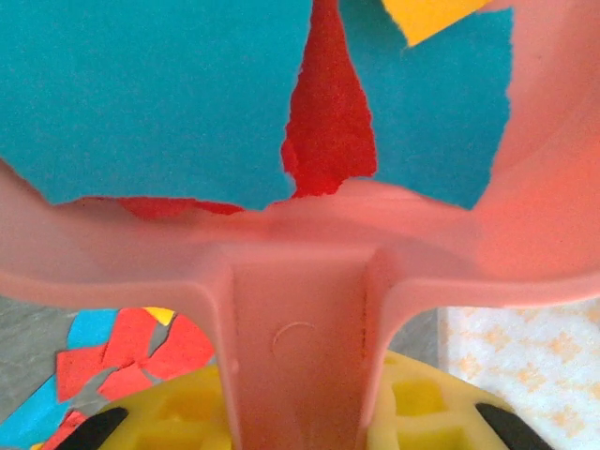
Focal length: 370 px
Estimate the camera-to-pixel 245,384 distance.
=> 6.8 centimetres
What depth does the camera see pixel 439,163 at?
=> 7.3 centimetres
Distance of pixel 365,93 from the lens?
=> 6.9 centimetres
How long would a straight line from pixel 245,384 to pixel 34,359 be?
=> 32.0 centimetres
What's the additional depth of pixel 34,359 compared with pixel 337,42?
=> 23.5 centimetres
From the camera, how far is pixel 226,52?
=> 6.4 centimetres
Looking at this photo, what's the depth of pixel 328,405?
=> 6.9 centimetres
